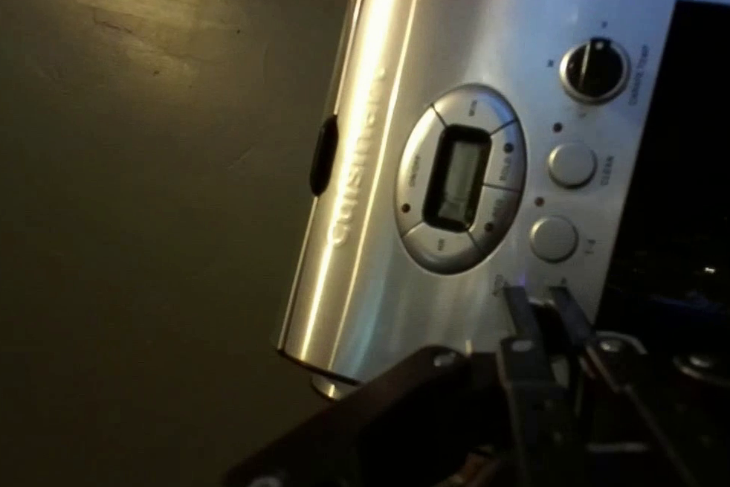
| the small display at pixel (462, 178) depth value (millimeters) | 182 |
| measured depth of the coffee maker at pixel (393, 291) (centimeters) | 18 |
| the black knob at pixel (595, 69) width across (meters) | 0.02 |
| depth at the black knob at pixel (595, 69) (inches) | 7 |
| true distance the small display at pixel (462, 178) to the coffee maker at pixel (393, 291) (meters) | 0.04 |
